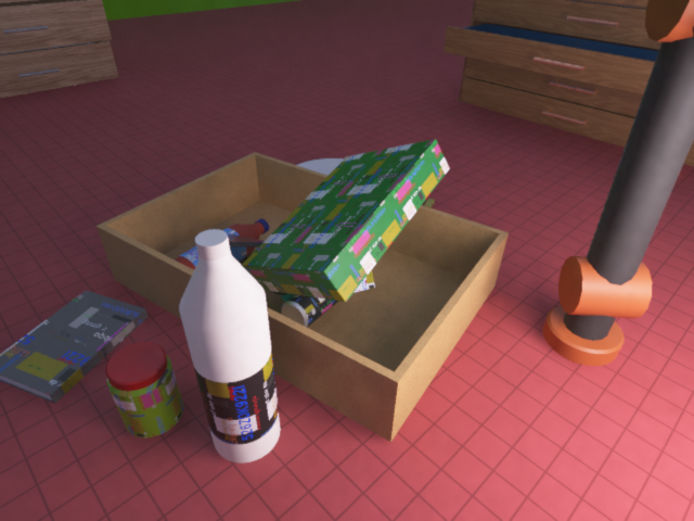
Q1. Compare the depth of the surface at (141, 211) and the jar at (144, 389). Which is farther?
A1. surface at (141, 211)

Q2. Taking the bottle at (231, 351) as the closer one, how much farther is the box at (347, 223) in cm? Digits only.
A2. 16.8

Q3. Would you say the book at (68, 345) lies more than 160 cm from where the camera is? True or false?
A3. false

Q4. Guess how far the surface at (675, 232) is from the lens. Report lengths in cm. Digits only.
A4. 105.4

